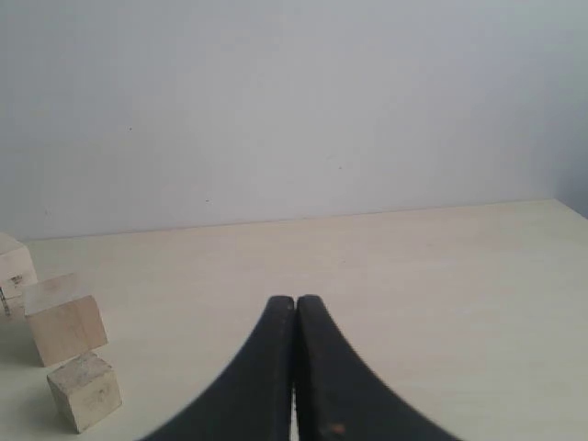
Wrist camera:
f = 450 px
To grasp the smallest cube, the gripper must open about 2 inches.
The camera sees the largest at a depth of 21 inches.
